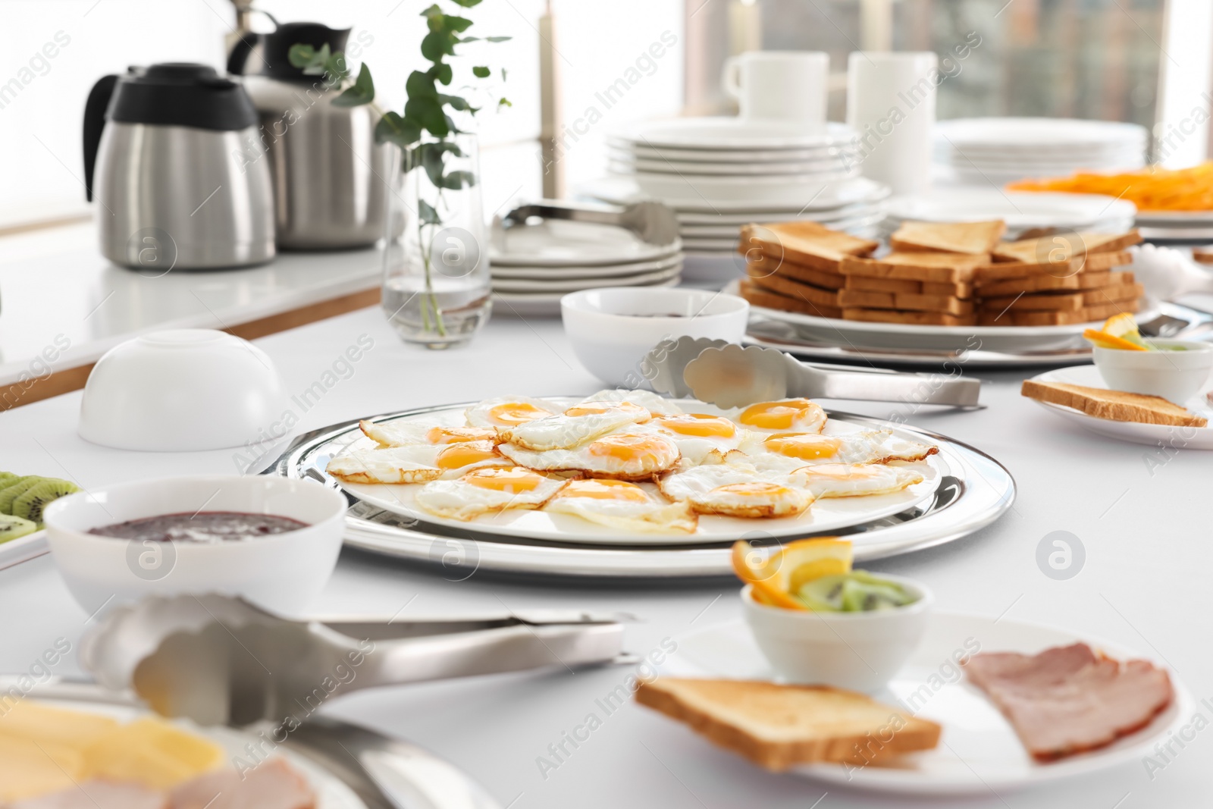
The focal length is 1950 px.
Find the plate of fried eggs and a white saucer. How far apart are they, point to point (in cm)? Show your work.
Plate of fried eggs: at (637, 467), depth ≈ 106.7 cm
White saucer: at (949, 706), depth ≈ 81.8 cm
Difference in the image plane ≈ 15.7 cm
Depth difference = 106.7 − 81.8 = 24.9 cm
Distance = √(difference in the image plane² + depth difference²) = √(15.7² + 24.9²) = 29.4 cm
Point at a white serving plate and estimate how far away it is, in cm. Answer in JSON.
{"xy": [703, 534], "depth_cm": 98.3}
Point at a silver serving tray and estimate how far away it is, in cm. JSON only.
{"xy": [512, 554], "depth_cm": 95.9}
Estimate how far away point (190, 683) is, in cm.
76.0
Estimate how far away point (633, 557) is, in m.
0.957
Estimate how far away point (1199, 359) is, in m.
1.270
